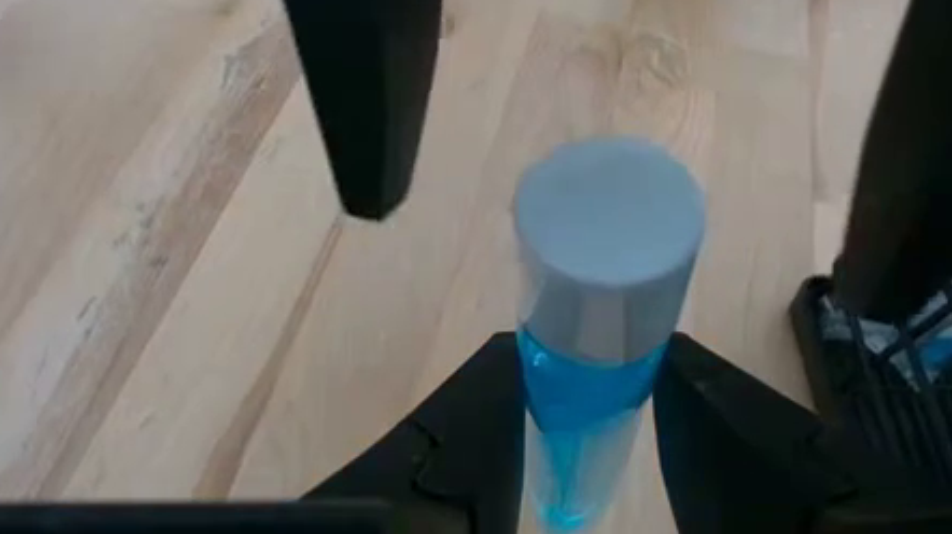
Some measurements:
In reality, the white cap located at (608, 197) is 1.9 cm wide.
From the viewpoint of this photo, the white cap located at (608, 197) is 7.9 cm away.
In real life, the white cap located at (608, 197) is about 2.7 cm long.
